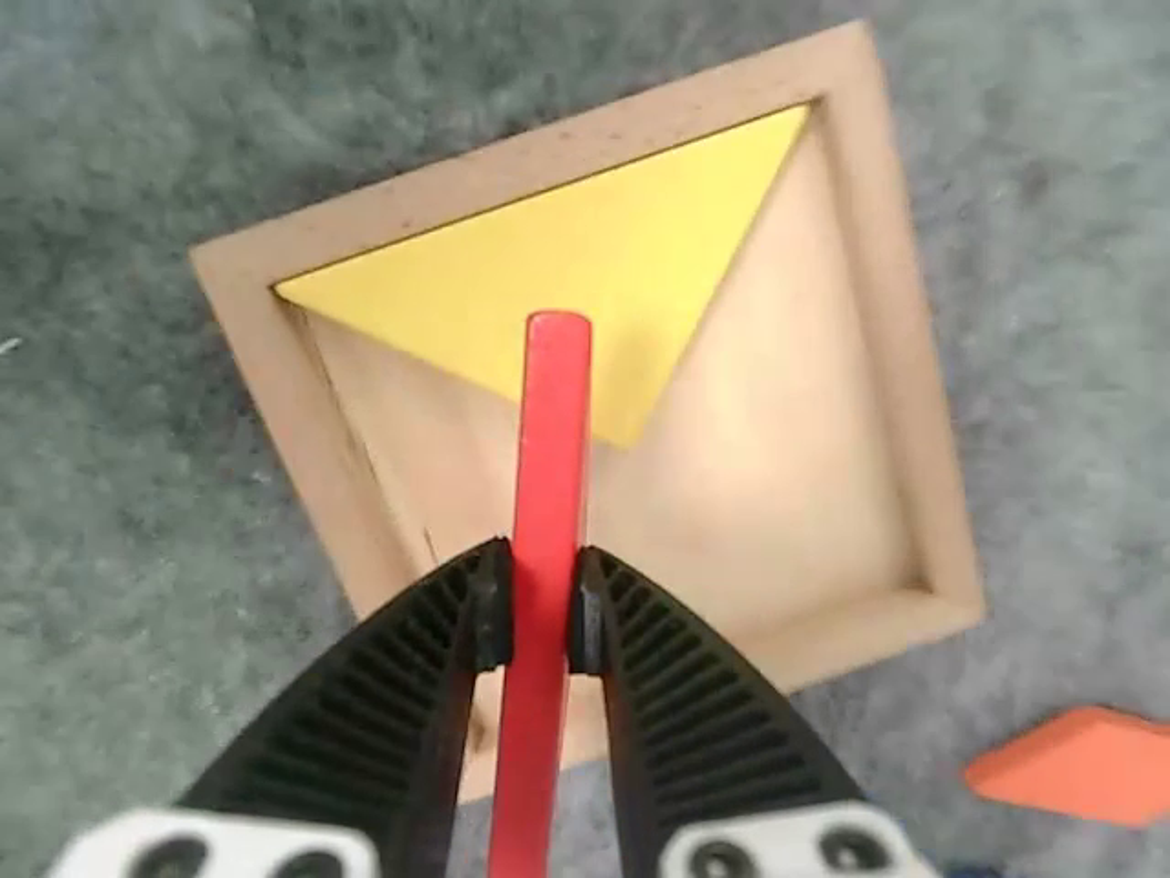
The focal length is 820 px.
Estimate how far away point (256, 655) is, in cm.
16.8
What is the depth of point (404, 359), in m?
0.153
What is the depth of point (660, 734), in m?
0.092
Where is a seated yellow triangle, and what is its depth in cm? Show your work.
Pixel: (604, 256)
Edges: (539, 193), (625, 446)
Size in pixels = √((625 - 539)² + (446 - 193)²) = 267 px
True size ≈ 4.8 cm
Depth = focal length × true size / size in pixels = 820 × 4.8 / 267 = 14.7 cm
